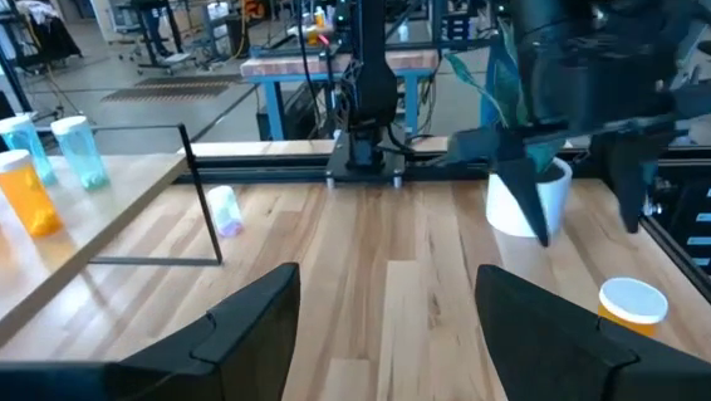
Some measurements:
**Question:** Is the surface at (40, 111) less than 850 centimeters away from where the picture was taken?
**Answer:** Yes.

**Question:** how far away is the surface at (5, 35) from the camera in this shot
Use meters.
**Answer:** ~3.587 meters.

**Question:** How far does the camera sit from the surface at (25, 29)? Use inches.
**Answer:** ~154.7 inches.

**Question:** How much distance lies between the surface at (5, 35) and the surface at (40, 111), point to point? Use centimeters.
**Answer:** ~66.2 centimeters.

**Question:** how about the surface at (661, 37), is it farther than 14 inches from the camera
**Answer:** No.

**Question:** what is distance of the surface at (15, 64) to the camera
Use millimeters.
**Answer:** ~3748 millimeters.

